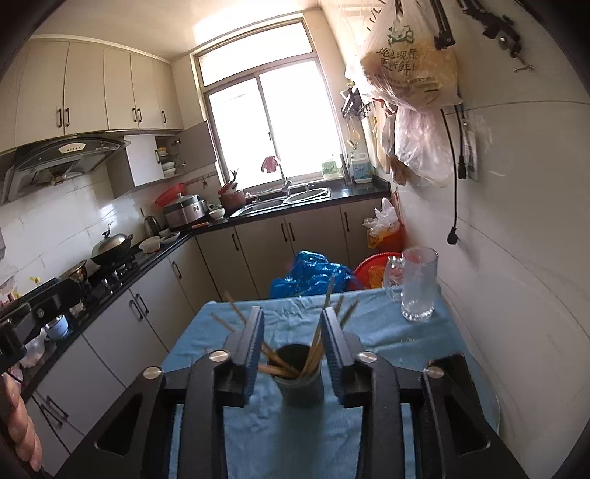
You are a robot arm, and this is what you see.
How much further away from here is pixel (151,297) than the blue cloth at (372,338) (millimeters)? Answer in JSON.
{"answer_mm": 682}
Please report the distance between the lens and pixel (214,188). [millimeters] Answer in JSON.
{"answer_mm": 2002}
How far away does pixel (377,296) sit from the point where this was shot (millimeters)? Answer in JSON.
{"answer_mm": 559}
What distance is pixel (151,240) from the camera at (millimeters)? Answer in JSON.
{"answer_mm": 1445}
